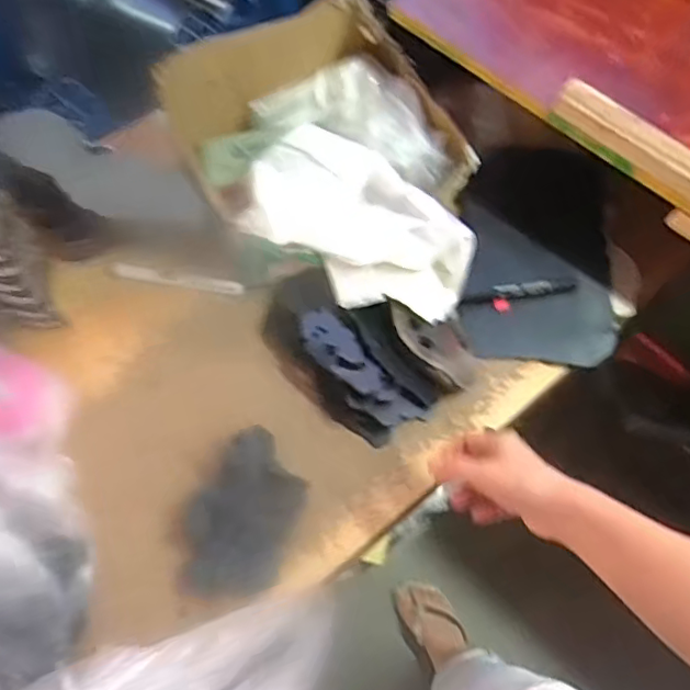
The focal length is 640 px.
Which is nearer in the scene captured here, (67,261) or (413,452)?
(413,452)

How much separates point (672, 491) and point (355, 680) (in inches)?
34.43

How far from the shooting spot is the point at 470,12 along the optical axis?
75.0cm

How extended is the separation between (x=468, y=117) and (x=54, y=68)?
91.6cm

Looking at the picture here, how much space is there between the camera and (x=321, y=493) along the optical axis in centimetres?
63.9

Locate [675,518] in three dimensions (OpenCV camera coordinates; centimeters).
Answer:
(79.1, 41.5, 153.3)

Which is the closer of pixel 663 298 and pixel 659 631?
pixel 659 631

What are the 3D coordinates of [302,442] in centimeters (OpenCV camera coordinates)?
(-4.4, 10.1, 66.4)

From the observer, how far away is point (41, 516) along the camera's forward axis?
53.4cm

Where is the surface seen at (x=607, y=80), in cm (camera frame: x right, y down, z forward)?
(29.6, -29.8, 72.3)

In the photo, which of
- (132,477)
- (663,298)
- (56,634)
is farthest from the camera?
(663,298)

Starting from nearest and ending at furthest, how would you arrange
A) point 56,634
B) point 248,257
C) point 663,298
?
point 56,634 → point 248,257 → point 663,298

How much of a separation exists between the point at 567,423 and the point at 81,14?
1396mm

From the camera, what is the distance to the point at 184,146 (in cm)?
74.2

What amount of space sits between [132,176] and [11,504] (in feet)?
1.28

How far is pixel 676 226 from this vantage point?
65.9 cm

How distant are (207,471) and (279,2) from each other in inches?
45.46

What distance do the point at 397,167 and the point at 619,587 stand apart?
0.51 m

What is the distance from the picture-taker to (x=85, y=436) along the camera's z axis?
0.65 metres

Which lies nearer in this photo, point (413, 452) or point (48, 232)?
point (413, 452)

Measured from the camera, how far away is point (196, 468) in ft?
2.15

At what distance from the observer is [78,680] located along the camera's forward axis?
427 millimetres

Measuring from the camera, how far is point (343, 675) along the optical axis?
1.18 meters
